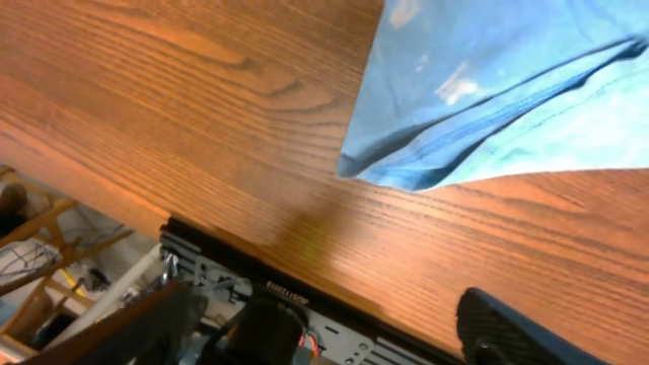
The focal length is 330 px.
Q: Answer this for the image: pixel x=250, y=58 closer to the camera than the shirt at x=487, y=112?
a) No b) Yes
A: a
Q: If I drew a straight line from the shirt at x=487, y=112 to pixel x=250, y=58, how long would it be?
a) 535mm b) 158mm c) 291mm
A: b
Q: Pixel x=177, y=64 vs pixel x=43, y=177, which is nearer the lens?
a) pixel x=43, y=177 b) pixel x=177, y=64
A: b
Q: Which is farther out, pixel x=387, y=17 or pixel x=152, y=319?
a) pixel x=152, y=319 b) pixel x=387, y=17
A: b
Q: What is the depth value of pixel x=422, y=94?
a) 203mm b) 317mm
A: a
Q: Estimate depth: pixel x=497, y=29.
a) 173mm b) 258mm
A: a
